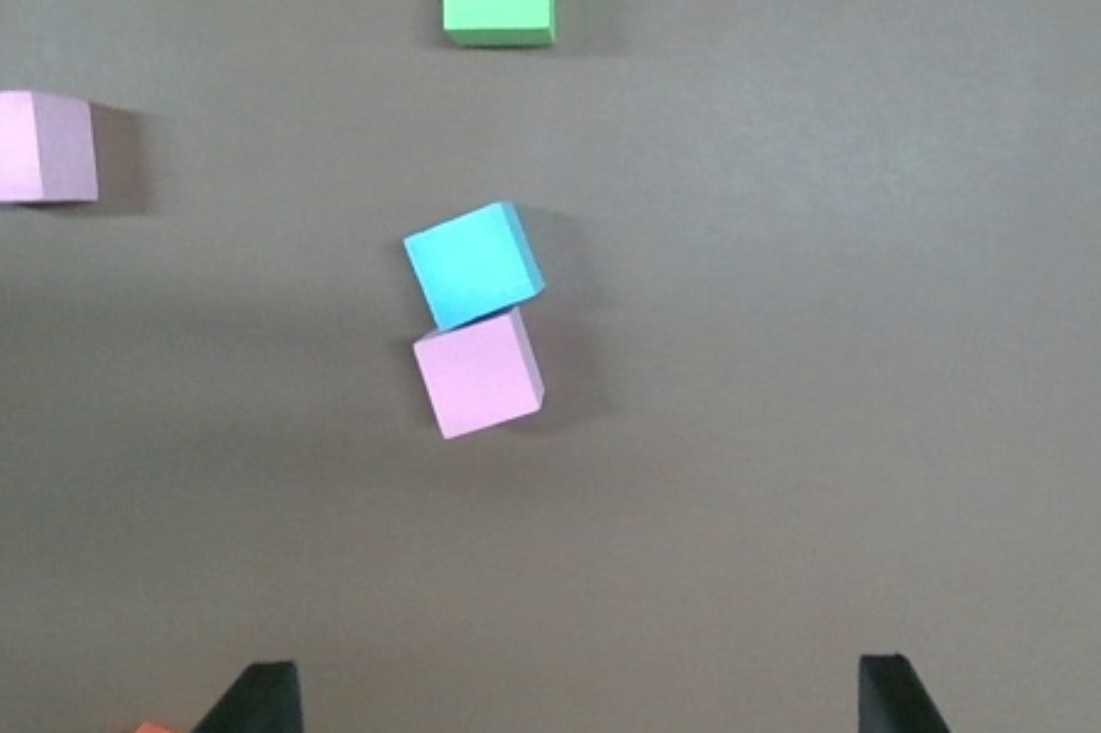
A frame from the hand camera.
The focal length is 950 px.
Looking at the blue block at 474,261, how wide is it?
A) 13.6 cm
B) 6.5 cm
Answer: B
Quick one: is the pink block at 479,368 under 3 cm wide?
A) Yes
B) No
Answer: B
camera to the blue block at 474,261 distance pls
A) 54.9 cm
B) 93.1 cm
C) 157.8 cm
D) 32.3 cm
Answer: A
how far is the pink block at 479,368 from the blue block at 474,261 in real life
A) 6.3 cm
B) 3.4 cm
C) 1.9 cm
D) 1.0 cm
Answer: A
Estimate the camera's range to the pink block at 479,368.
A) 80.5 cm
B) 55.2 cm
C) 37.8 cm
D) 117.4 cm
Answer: B
